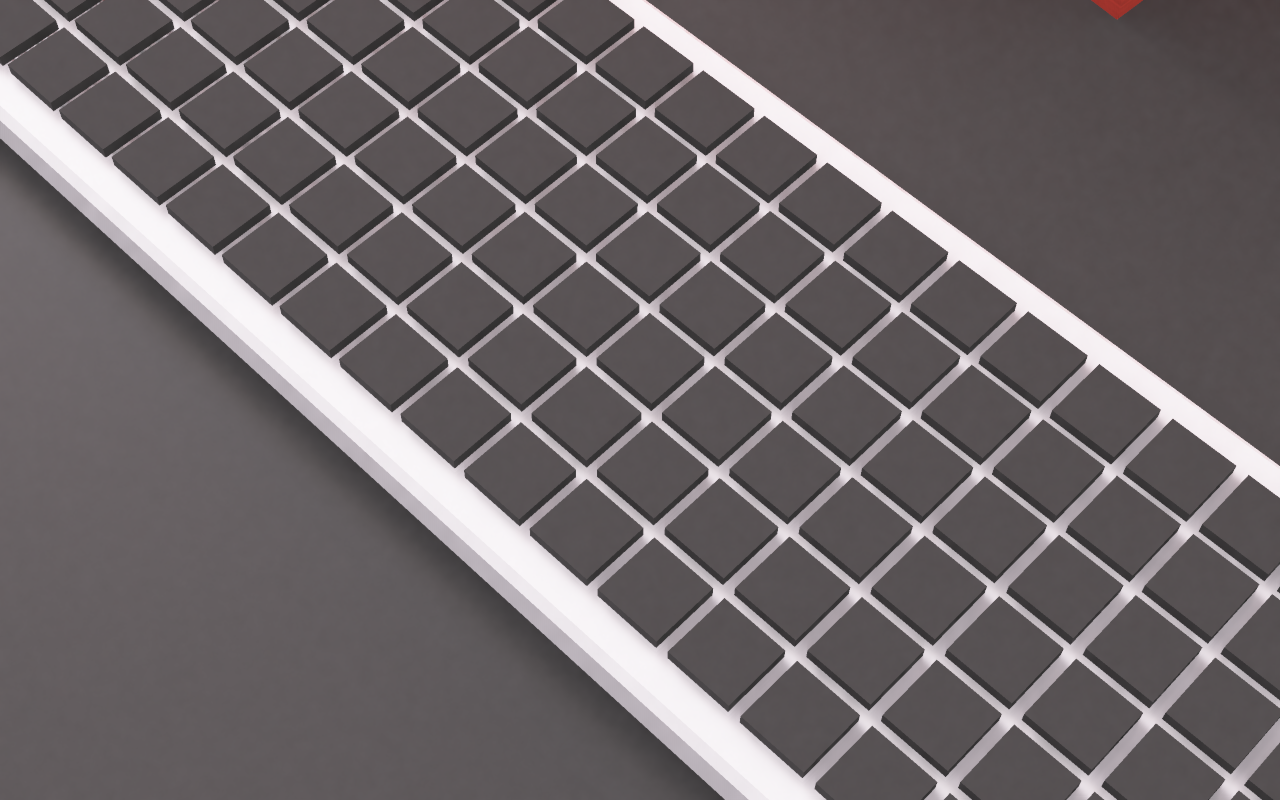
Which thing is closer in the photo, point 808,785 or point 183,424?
point 808,785

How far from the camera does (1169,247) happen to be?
46.4cm

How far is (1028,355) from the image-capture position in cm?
42.8

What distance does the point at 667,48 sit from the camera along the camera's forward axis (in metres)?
0.47

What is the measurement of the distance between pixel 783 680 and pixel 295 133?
168 mm

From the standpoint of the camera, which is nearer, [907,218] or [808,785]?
[808,785]

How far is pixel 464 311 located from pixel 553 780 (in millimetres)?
102

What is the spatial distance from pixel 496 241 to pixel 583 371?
38 millimetres

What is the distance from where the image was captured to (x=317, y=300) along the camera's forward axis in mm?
433

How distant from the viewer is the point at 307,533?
423 millimetres

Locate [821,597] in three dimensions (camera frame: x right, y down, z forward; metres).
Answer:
(0.035, 0.039, 0.398)

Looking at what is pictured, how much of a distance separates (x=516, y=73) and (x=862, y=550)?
5.59 inches

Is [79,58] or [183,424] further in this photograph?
[79,58]

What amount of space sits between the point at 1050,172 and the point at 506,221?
129 mm

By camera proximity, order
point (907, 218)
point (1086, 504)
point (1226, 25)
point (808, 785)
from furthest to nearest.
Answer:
1. point (1226, 25)
2. point (907, 218)
3. point (1086, 504)
4. point (808, 785)

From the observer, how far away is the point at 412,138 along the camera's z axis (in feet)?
1.50

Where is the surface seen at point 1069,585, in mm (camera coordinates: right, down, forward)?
(84, 36, 400)

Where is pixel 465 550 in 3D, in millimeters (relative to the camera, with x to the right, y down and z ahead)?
(-35, 30, 412)

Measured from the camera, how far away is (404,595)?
0.42 m

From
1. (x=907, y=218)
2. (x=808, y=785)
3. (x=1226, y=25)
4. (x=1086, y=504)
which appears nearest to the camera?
(x=808, y=785)

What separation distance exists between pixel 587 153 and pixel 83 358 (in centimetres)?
12.0

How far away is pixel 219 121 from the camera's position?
1.503 feet

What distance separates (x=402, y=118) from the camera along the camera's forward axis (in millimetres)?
463
